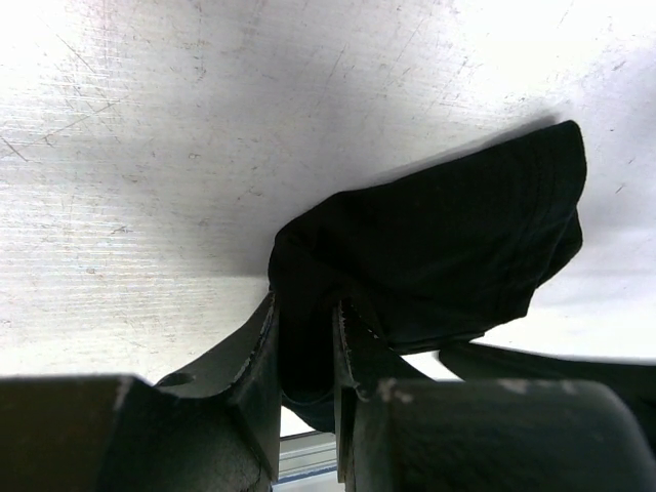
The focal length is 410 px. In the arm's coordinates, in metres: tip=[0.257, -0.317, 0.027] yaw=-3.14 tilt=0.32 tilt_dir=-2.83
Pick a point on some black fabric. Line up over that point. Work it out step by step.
Black fabric: at (443, 251)
Spot straight below the gripper: (312, 296)
Error right in the picture: about 0.054 m
Error up in the picture: about 0.006 m
Picture right, in the arm's axes = (cos(yaw), sin(yaw)) = (cos(-3.14), sin(-3.14)) = (-1.000, -0.002)
Picture up, in the arm's axes = (-sin(yaw), cos(yaw)) = (0.002, -1.000)
Move = error right * picture right + error up * picture up = 0.054 * (-1.000, -0.002) + 0.006 * (0.002, -1.000) = (-0.054, -0.006) m
Target = tip + move = (0.257, -0.317) + (-0.054, -0.006) = (0.203, -0.323) m
Distance to move = sqrt((-0.054)^2 + (-0.006)^2) = 0.054 m
Lined up before moving (within 0.02 m)? 0.054 >= 0.02, so no
